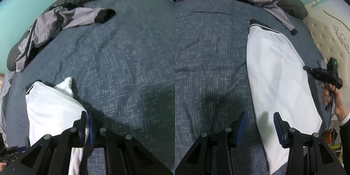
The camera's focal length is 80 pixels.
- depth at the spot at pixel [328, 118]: 423 mm
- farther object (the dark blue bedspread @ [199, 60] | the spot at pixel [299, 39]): The spot at pixel [299, 39]
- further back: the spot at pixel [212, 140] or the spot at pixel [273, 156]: The spot at pixel [273, 156]
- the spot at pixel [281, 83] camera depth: 186 mm
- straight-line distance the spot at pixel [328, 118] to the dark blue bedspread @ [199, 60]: 713 mm
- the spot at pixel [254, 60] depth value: 165 mm
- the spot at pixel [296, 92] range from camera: 205 mm
